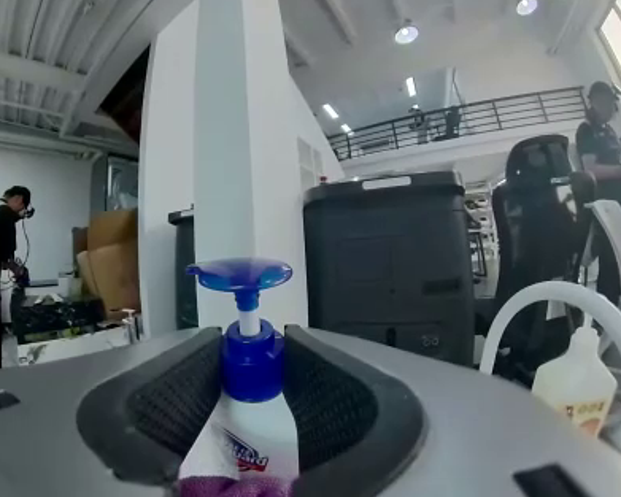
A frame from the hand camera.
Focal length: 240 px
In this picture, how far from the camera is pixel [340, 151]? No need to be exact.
approx. 6.0 metres
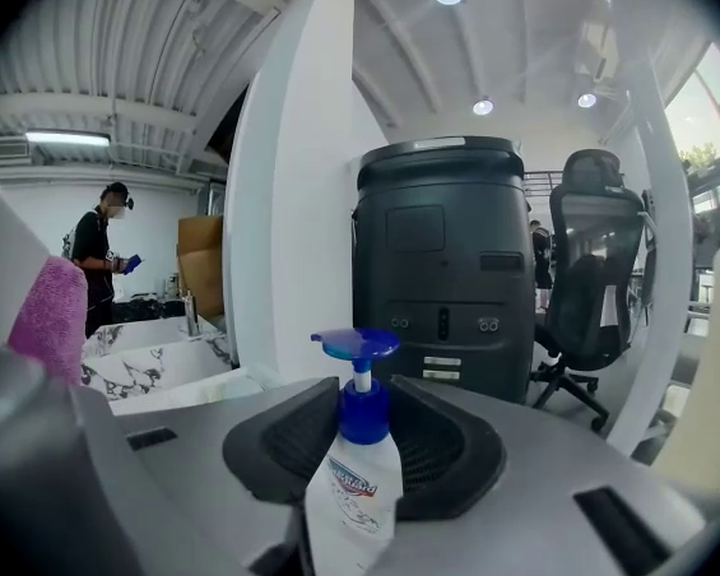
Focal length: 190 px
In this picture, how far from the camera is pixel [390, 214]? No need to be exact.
approx. 0.5 metres
